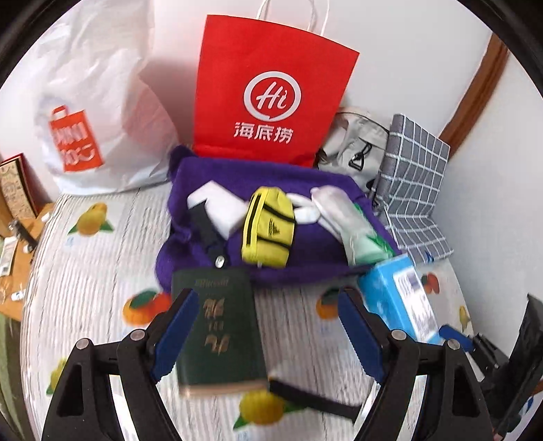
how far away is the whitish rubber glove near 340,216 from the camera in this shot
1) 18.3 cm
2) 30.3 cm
2
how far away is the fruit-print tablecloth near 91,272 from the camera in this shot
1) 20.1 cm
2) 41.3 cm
1
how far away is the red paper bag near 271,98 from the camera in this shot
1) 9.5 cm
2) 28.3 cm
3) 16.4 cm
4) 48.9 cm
2
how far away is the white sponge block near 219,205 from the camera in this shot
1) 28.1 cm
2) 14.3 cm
1
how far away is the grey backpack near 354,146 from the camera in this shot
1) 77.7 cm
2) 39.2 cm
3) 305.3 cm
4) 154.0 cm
2
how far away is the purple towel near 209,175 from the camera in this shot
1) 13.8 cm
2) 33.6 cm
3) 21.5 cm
2
